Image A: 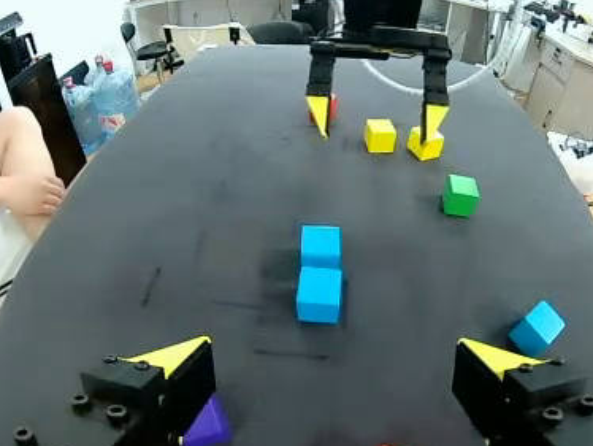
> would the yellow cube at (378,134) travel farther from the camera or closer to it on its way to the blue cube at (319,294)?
Closer
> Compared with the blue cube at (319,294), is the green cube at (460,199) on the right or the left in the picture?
Right
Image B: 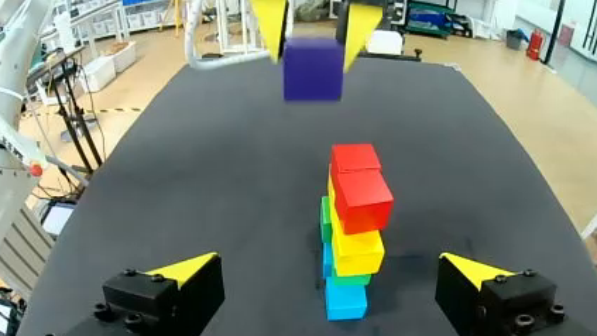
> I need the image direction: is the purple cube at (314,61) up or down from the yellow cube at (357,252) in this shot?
Up
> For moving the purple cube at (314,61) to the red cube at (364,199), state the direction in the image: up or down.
Down
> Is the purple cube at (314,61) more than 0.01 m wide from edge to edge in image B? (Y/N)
Y
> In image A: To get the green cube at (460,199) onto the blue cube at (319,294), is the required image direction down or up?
Down
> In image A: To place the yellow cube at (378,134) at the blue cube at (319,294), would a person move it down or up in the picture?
Down
